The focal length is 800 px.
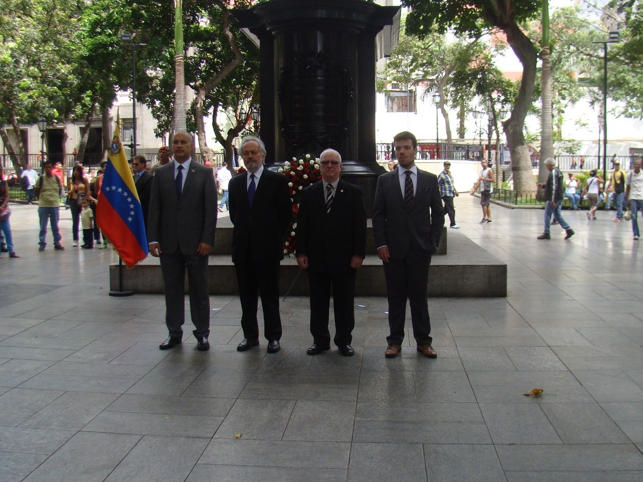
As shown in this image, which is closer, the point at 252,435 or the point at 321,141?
the point at 252,435

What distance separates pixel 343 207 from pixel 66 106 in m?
37.8

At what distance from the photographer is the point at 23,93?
126ft

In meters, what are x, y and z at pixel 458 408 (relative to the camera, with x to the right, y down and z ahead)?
(0.89, 1.09, 5.18)

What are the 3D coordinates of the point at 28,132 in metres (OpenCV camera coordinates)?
(-21.90, -8.12, 59.98)

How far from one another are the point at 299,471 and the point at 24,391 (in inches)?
96.5

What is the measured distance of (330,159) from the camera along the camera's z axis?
639 cm

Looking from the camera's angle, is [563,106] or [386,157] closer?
[386,157]

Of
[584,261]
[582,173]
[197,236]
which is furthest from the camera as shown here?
[582,173]

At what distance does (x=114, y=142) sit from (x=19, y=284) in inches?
122

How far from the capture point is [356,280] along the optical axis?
9.36 meters

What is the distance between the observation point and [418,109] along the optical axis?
6669 cm

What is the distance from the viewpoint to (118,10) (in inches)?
1202

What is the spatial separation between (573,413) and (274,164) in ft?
20.2

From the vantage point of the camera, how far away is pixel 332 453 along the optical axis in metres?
4.41

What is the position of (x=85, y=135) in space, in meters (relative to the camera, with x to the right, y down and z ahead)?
(-13.48, -6.03, 45.79)

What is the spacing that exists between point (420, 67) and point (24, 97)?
940 inches

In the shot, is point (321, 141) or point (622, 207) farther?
point (622, 207)

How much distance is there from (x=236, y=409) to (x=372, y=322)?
9.65 ft

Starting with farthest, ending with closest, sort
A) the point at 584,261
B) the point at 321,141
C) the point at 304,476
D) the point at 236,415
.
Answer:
1. the point at 584,261
2. the point at 321,141
3. the point at 236,415
4. the point at 304,476

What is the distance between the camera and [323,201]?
6.52 meters

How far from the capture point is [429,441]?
4.59 metres

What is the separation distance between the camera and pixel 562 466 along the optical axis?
4.21 meters
